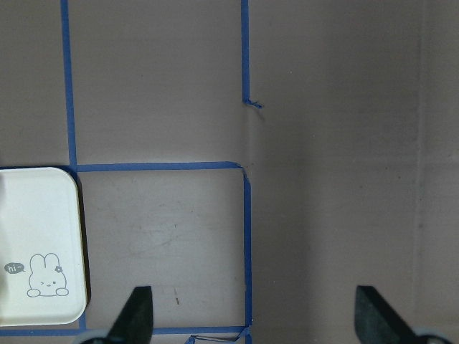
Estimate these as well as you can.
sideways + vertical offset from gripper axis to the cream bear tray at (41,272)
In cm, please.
It's 28.3 cm to the left and 11.7 cm down in the gripper's frame.
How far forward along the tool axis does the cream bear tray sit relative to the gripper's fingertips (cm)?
Something like 30.2 cm.
